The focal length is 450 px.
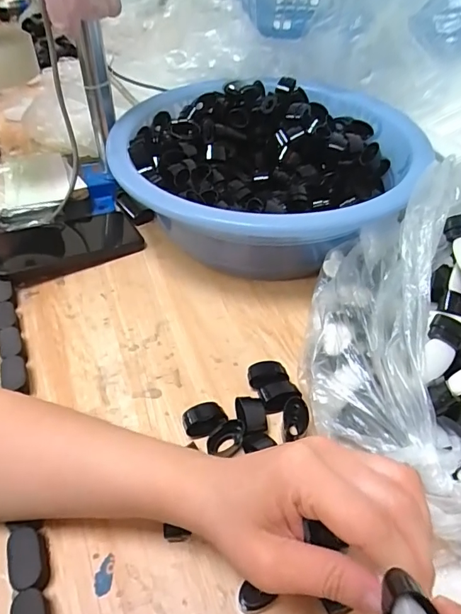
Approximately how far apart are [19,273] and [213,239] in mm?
210

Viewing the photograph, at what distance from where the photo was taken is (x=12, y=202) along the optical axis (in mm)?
538

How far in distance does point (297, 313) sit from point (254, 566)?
289 mm

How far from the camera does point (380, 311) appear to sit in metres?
0.340

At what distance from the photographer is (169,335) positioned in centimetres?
43.7

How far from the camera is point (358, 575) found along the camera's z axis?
0.189 meters

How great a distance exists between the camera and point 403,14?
1.831 ft

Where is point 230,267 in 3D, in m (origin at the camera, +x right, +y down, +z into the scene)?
(0.000, -0.042, 0.476)

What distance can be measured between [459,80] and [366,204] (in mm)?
293

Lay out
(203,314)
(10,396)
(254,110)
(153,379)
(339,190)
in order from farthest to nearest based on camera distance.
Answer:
(254,110)
(339,190)
(203,314)
(153,379)
(10,396)

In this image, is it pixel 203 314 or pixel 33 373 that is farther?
pixel 203 314

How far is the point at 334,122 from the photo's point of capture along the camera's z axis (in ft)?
2.021

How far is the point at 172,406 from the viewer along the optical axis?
0.375m

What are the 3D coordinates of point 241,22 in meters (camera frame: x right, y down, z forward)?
(0.018, -0.464, 0.730)

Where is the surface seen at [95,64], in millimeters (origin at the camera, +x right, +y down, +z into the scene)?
(-144, -258, 476)

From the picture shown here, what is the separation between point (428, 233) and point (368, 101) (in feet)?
1.040

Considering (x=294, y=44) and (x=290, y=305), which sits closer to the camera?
(x=290, y=305)

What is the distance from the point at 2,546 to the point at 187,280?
294mm

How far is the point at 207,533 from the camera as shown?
0.725 feet

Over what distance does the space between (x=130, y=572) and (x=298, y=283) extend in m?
0.322

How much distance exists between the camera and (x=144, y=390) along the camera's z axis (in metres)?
0.389

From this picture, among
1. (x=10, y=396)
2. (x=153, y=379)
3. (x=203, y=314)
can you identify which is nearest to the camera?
(x=10, y=396)

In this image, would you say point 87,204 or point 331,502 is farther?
point 87,204
